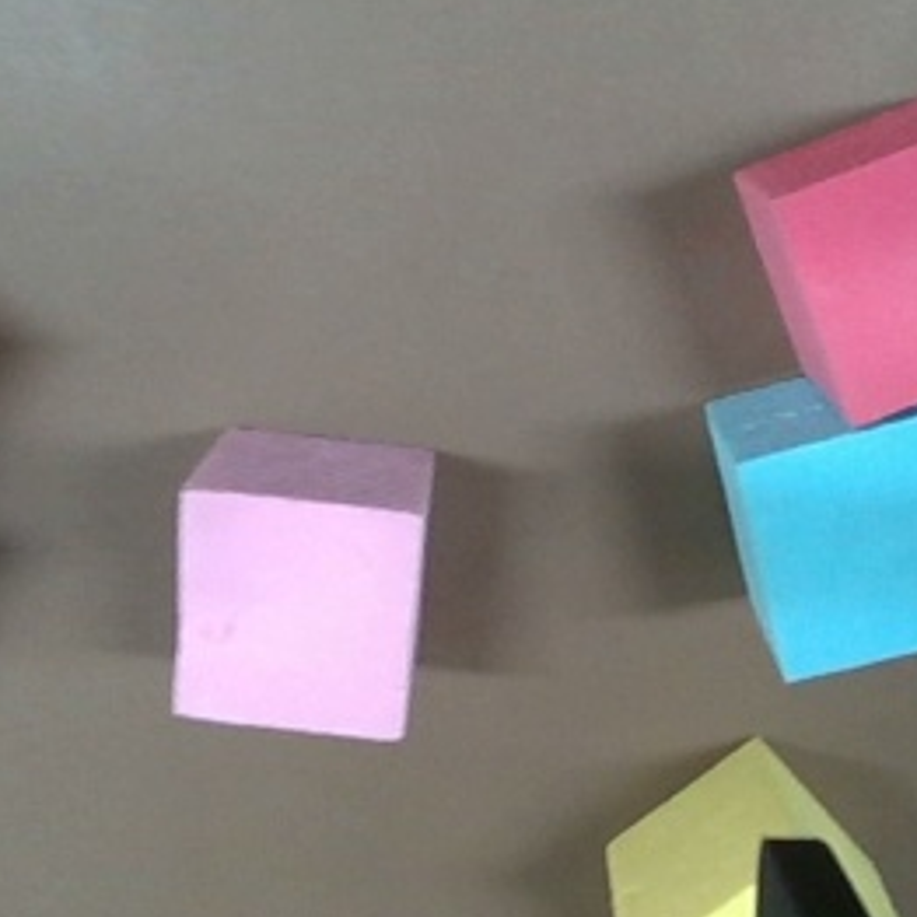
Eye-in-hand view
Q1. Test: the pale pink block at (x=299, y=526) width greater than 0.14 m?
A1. no

